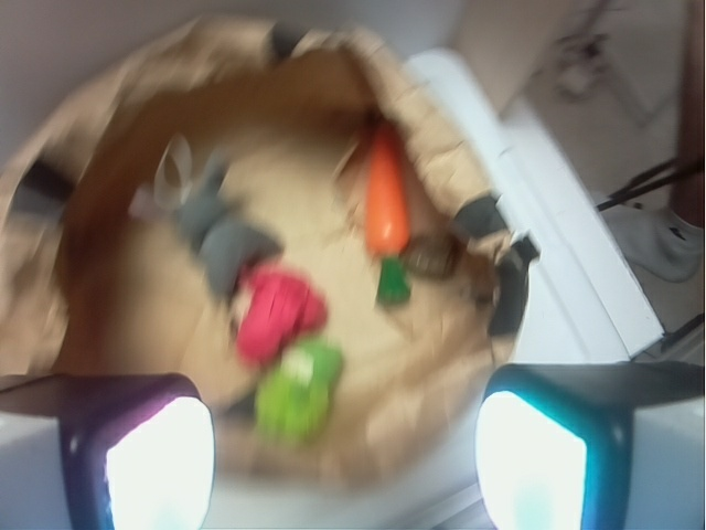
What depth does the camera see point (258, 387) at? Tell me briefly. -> Approximately 9.3 inches.
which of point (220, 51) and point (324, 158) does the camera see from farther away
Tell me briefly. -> Point (324, 158) sits farther back.
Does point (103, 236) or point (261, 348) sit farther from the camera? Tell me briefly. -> Point (103, 236), I'd say.
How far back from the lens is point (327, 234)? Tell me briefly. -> Point (327, 234) sits about 10.5 inches away.
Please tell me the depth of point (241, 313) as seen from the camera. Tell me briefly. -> Its depth is about 9.8 inches.
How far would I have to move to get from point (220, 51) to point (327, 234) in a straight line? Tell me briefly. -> Around 5.3 inches.
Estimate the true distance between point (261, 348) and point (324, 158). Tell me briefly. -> 5.9 inches
